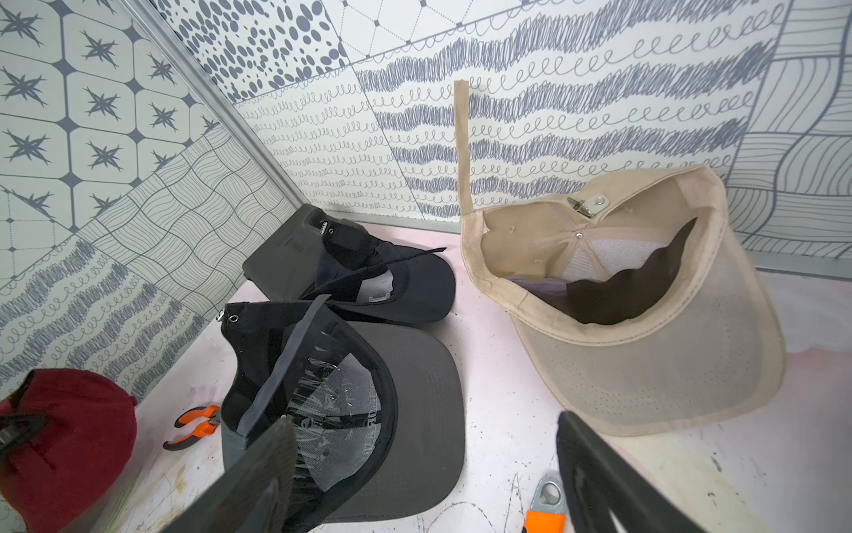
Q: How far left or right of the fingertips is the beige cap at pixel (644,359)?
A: Something like 19 cm to the right.
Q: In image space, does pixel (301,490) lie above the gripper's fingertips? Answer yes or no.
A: No.
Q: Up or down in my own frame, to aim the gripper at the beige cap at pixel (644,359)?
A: Move down.
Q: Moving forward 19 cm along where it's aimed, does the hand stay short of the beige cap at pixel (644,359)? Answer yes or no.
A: No.
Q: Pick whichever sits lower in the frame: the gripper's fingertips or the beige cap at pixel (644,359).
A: In the frame, the gripper's fingertips appear lower than the beige cap at pixel (644,359).
